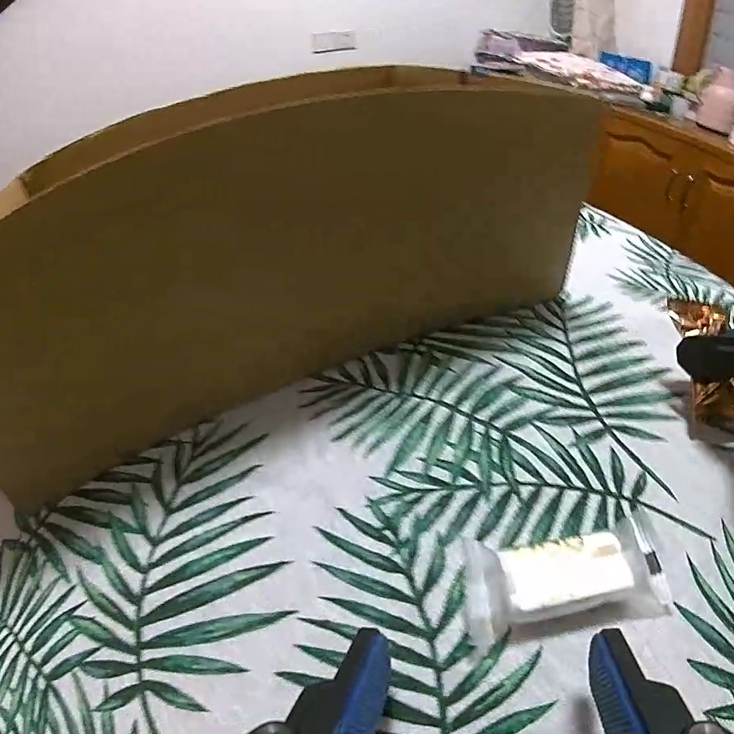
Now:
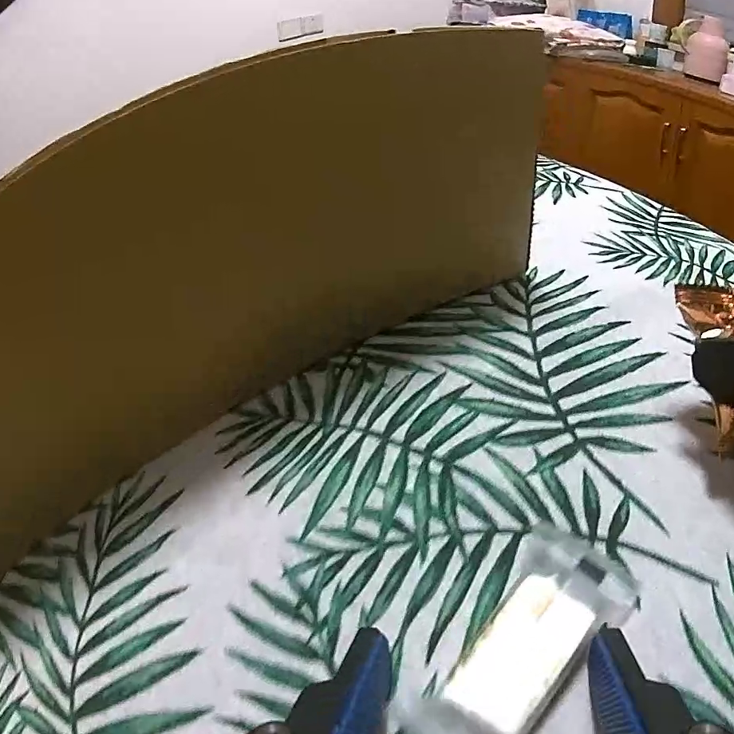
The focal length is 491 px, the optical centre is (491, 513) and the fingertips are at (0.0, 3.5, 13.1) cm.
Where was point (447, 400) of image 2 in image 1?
[503, 386]
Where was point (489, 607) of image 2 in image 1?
[541, 539]
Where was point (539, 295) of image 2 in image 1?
[573, 314]
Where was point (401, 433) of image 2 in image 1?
[467, 406]
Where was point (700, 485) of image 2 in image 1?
[701, 469]
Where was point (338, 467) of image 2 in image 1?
[415, 426]
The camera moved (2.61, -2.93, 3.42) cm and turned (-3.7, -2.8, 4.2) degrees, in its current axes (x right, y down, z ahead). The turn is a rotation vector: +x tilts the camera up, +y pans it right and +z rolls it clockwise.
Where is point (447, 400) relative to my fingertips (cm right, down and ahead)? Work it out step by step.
In image 1: (503, 386)
Lens distortion: small
With the camera's turn undone = (503, 386) rotated by (3.7, 2.8, -4.2) degrees = (517, 350)
Parallax in x = 517 - 447 = 70 px
Pixels from centre = 517 - 491 = 26 px
Depth = (focal length * move right - pixels from centre * move ahead) / parallax = (491 * 2.61 - 26 * 3.42) / 70 = (1281.51 - 88.92) / 70 = 1192.59 / 70 = 17.0 cm
Right of the camera = (x - centre x) * depth / focal length = (447 - 491) * 17.0 / 491 = -1.5 cm
Down from the camera = (y - centre y) * depth / focal length = (400 - 513) * 17.0 / 491 = -3.9 cm
Offset = (right, down, depth) - fingertips = (-1.5, -3.9, 17.0) - (0.0, 3.5, 13.1) = (-1.5, -7.4, 3.9) cm
Between the fingers? no
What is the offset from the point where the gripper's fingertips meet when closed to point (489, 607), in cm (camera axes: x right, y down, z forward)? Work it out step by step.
In image 1: (541, 539)
Lens distortion: small
With the camera's turn undone = (541, 539) rotated by (3.7, 2.8, -4.2) degrees = (566, 503)
Parallax in y = 503 - 607 = -104 px
Pixels from centre = 503 - 513 = -10 px
Depth = (focal length * move down - pixels from centre * move ahead) / parallax = (491 * (-2.93) - (-10) * 3.42) / (-104) = (-1438.63 - (-34.2)) / (-104) = -1404.43 / (-104) = 13.5 cm
Right of the camera = (x - centre x) * depth / focal length = (489 - 491) * 13.5 / 491 = -0.1 cm
Down from the camera = (y - centre y) * depth / focal length = (607 - 513) * 13.5 / 491 = 2.6 cm
Offset = (right, down, depth) - fingertips = (-0.1, 2.6, 13.5) - (0.0, 3.5, 13.1) = (-0.1, -0.9, 0.4) cm
Between the fingers? maybe
